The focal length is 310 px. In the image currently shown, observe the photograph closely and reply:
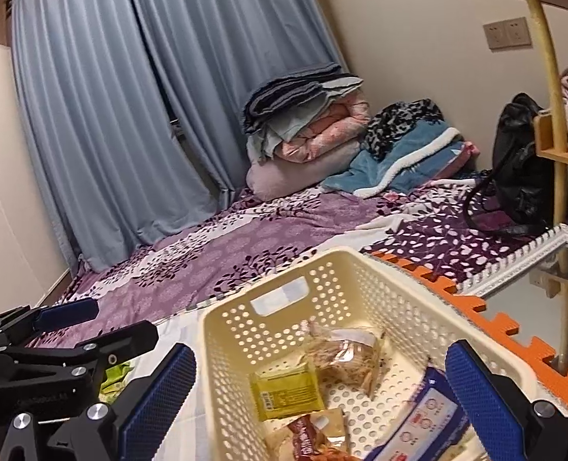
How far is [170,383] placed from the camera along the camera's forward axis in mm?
91

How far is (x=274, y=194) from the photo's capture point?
55.78 inches

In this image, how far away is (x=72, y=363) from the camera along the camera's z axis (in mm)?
115

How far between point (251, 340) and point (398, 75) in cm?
132.6

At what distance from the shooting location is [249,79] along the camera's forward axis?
63.65 inches

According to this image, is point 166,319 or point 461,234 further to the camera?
point 166,319

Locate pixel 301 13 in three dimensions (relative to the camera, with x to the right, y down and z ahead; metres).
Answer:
(0.055, -1.218, 1.442)

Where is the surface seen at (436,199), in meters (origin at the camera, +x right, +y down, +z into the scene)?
(0.460, -0.102, 0.869)

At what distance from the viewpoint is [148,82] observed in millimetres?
1338

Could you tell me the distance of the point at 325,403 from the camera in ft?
0.920

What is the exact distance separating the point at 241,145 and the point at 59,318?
1566 mm

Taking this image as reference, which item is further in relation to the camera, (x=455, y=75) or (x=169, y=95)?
(x=169, y=95)

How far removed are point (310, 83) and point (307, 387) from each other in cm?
122.4

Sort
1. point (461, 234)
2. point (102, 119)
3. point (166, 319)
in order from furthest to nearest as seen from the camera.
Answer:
point (102, 119), point (166, 319), point (461, 234)

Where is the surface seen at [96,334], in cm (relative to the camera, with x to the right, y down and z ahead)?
(-63.7, 32.6, 86.6)

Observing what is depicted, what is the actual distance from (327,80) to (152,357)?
1.220 meters

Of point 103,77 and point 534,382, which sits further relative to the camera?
point 103,77

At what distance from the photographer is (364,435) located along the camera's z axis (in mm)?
227

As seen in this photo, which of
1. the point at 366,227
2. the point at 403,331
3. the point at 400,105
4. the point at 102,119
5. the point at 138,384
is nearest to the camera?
the point at 138,384

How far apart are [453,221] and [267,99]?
2.896 ft

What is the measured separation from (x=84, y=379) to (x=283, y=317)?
0.281m

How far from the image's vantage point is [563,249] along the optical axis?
347mm

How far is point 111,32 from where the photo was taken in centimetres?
123.2
